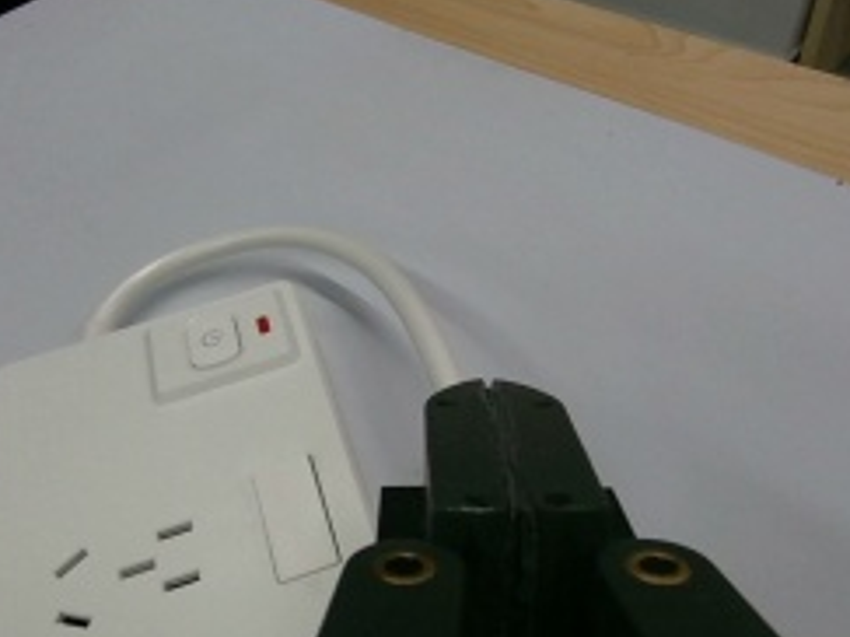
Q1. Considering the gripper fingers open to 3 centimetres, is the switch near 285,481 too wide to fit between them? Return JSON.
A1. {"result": false}

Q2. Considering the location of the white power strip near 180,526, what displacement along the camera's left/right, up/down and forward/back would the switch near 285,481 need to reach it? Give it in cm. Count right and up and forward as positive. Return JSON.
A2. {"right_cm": -2.3, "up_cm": -1.0, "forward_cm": -0.3}

